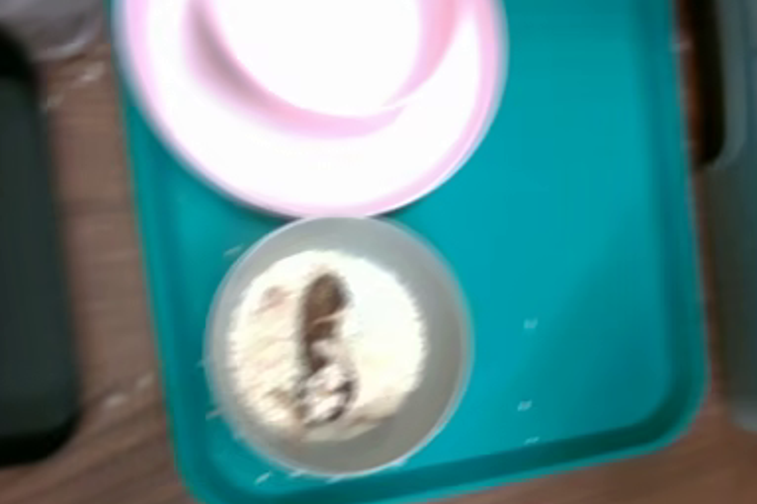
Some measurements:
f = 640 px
Check whether the width of the bowl near 372,240 is under 19 cm.
=> Yes
the depth at the bowl near 372,240?
=> 31.5 cm, roughly.
